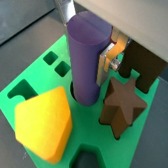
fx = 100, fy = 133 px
1. Estimate the camera's range to the green board seen at <39, 82>. Report lengths in inches. A rough figure will do.
8
2. Estimate the camera's range to the point at <123, 79>. Report lengths in inches. A rough figure will do.
8
3. Estimate the camera's range to the point at <10, 101>. Report lengths in inches. A rough figure will do.
7
4. Estimate the camera's range to the point at <37, 136>. Report lengths in inches. A rough figure will do.
4
5. Estimate the camera's range to the point at <151, 98>. Report lengths in inches. A rough figure will do.
7
6. Estimate the camera's range to the point at <54, 81>. Report lengths in inches. A rough figure will do.
8
